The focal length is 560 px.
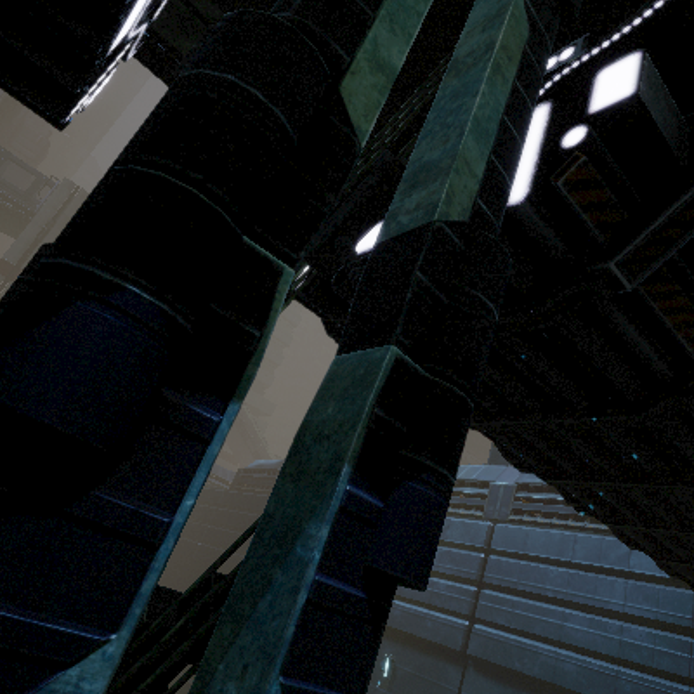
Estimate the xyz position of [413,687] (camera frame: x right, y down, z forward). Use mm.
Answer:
(1979, 9712, 15860)

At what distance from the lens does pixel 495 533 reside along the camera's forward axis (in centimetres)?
1616

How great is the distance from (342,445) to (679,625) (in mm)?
13392

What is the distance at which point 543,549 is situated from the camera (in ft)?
48.3

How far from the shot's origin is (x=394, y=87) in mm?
4593

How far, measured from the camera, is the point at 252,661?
4.80 ft

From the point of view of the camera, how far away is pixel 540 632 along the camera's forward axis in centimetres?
1365

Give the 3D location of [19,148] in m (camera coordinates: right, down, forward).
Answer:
(-38.73, -23.91, 70.24)

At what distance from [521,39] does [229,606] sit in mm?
2665

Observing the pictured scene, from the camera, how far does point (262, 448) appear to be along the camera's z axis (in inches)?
2139

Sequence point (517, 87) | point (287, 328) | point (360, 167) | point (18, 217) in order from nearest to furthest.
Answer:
1. point (517, 87)
2. point (360, 167)
3. point (18, 217)
4. point (287, 328)

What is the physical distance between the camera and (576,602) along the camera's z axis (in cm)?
1334

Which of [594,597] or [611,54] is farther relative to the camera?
[594,597]

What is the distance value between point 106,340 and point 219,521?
2989 cm

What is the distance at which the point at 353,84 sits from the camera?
1.84m

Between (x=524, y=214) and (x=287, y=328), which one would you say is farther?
(x=287, y=328)

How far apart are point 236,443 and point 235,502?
26954 millimetres

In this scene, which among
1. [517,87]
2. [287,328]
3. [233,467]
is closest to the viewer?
[517,87]

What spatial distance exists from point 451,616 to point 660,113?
1615cm

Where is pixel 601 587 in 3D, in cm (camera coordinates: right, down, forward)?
(623, 584, 1306)

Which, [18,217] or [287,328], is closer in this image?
[18,217]

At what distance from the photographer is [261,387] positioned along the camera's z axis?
69732mm

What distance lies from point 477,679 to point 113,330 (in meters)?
16.4
